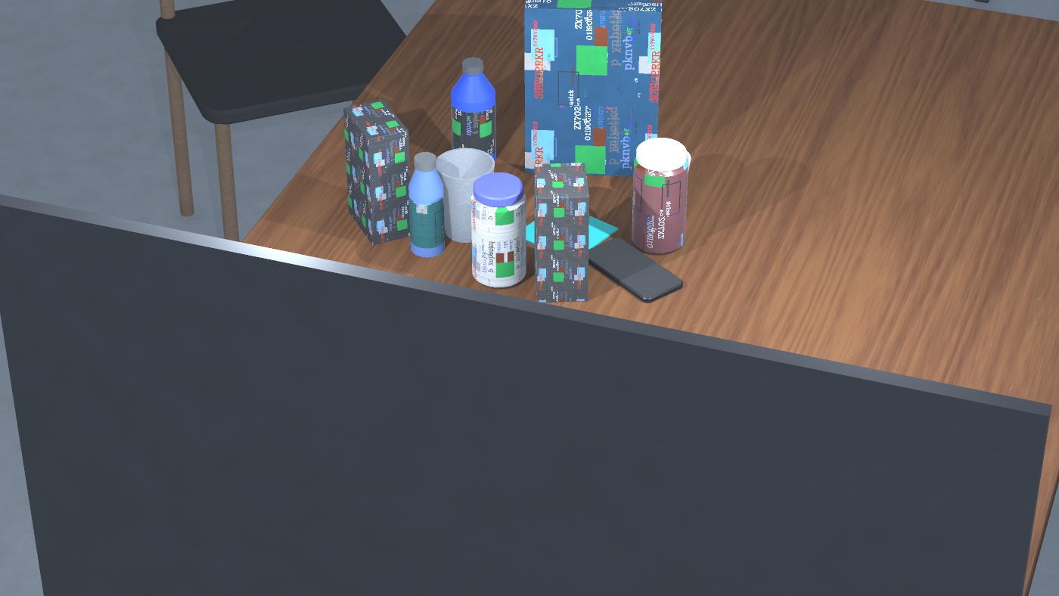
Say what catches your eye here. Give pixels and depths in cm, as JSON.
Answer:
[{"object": "box", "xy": [561, 232], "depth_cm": 323.1}, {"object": "bottle", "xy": [473, 110], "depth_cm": 351.6}]

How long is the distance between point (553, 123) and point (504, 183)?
0.27 metres

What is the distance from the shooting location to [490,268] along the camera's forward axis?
329.9 centimetres

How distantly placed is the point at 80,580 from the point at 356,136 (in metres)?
0.74

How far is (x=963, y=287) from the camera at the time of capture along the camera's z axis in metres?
3.33

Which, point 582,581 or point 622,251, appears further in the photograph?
point 622,251

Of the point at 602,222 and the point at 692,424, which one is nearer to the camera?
the point at 692,424

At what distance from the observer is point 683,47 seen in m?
3.87

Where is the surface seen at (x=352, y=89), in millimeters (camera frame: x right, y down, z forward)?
(-330, -388, 4528)

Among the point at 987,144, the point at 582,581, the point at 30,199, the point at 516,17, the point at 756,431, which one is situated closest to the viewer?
the point at 756,431

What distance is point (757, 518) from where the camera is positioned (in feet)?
8.51

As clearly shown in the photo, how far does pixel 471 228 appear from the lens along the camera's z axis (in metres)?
3.30

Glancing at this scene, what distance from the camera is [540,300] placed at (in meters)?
3.29

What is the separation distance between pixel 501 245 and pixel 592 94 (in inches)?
12.91

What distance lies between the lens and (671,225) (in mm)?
3361

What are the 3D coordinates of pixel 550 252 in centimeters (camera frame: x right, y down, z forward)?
(2.8, -6.1, 324.8)

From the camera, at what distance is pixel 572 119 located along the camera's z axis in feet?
11.51

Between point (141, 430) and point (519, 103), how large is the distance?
1095 mm
